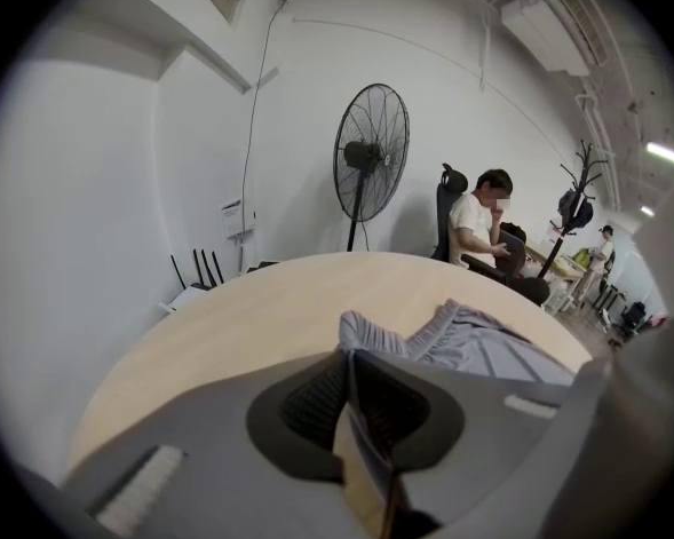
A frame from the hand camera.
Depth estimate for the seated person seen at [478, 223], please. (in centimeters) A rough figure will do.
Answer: About 83 cm
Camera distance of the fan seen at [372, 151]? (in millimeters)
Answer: About 809 mm
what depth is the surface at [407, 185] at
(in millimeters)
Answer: About 1269 mm
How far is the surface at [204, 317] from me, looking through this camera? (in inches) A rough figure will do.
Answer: About 9 in
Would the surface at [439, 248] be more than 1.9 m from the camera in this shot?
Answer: No
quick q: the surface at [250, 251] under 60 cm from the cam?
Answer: No
